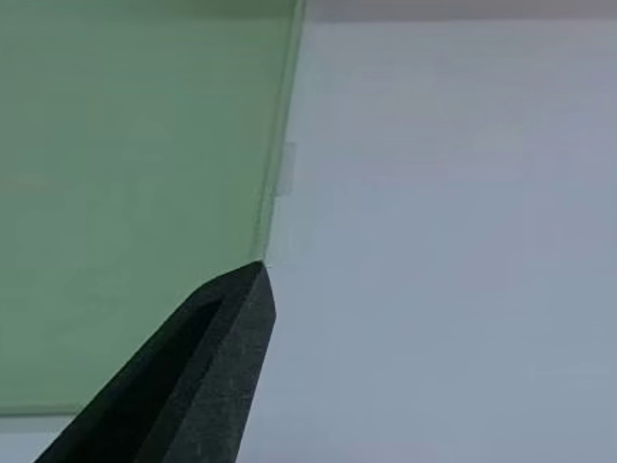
Of pixel (41, 11) and pixel (375, 219), which sits deeper in the scene? Tell me briefly.
Answer:
It would be pixel (41, 11).
Please estimate how far pixel (560, 78) lies from pixel (409, 108). Report lengths in millimeters. Tell me briefly.
Answer:
It comes to 74 mm.
Give me the depth of pixel (409, 108). Report lengths in millimeters. Tell me briefly.
Answer:
Around 420 mm.
Pixel (560, 78) or pixel (349, 444): which one is nearer the camera? Tell me briefly.
Answer:
Pixel (349, 444), by the look of it.
Find the distance between pixel (128, 281) and the camera. Report lengths in millimeters. Tell me briefly.
Answer:
380 mm from the camera.
